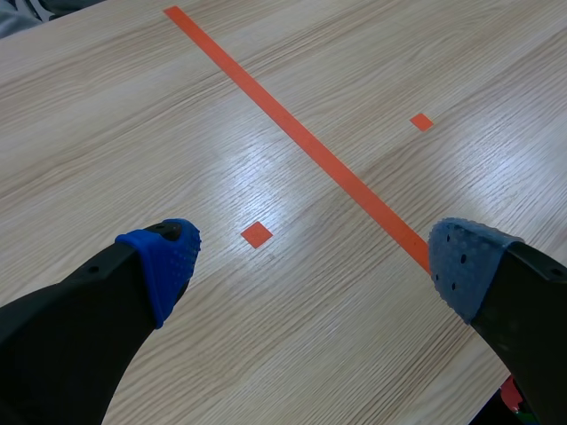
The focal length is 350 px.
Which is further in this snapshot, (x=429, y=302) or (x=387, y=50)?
(x=387, y=50)

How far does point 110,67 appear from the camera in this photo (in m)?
0.39

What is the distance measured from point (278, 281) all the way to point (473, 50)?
365mm

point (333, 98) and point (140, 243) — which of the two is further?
point (333, 98)

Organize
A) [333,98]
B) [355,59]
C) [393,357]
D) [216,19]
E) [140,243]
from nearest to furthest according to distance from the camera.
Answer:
[140,243], [393,357], [333,98], [355,59], [216,19]

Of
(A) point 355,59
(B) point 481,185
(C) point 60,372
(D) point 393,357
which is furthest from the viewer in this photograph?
(A) point 355,59

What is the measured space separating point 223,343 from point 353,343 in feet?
0.32

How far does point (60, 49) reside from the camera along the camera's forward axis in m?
0.40

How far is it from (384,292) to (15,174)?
1.143 feet

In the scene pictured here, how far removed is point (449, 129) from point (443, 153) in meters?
0.03

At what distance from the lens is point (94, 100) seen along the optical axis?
368 mm

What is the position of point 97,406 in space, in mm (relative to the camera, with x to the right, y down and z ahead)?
(-42, 44, 77)

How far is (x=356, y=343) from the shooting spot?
26.1 centimetres

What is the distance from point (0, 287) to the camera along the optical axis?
0.28 meters

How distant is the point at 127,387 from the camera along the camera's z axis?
0.802 ft

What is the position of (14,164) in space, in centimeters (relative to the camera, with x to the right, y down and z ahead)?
(-25.4, -4.5, 33.0)

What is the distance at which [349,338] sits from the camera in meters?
0.26

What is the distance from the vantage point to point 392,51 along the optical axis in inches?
16.16

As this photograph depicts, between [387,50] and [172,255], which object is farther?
[387,50]

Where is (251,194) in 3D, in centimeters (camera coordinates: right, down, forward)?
(-2.9, -1.6, 31.9)

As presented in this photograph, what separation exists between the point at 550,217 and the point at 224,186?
0.986 ft

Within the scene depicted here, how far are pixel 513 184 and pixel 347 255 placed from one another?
182 millimetres

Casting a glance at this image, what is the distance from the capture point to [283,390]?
0.807 ft
